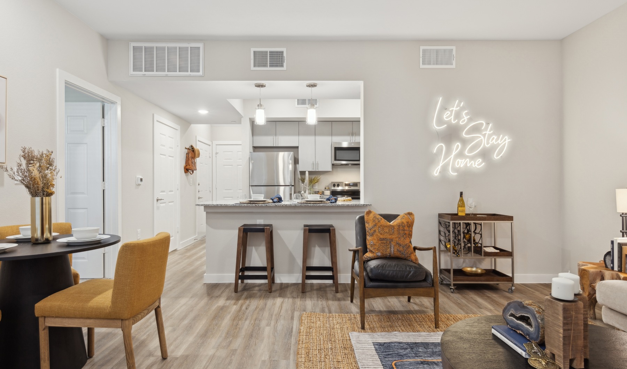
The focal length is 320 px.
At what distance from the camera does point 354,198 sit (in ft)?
20.5

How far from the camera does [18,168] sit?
1900 millimetres

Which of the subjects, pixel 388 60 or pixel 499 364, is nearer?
pixel 499 364

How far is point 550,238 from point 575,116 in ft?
4.66

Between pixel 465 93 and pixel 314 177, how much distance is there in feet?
10.5

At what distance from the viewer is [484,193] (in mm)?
3752

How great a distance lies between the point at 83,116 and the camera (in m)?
3.80

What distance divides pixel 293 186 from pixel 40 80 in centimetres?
376

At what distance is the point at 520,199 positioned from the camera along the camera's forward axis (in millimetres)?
3746

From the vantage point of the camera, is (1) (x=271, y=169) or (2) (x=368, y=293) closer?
(2) (x=368, y=293)

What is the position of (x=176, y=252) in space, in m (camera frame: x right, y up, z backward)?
(-2.32, -1.15, -5.39)

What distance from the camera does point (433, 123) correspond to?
375 centimetres

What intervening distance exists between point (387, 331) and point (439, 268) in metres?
1.59

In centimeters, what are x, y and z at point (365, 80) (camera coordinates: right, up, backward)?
(61, 122, -374)

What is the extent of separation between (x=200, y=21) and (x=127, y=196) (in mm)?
2325

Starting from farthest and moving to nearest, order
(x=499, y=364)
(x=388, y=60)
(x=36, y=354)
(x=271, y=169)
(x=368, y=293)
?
1. (x=271, y=169)
2. (x=388, y=60)
3. (x=368, y=293)
4. (x=36, y=354)
5. (x=499, y=364)

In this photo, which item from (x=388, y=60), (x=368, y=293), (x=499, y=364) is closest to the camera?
(x=499, y=364)

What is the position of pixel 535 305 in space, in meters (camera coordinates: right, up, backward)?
(0.99, -0.54, -1.42)

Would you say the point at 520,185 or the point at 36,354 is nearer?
the point at 36,354

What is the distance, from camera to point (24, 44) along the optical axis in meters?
2.64

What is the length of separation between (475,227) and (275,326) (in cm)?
260

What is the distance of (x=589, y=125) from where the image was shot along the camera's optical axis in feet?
11.0

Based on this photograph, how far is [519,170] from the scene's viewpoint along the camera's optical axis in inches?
147
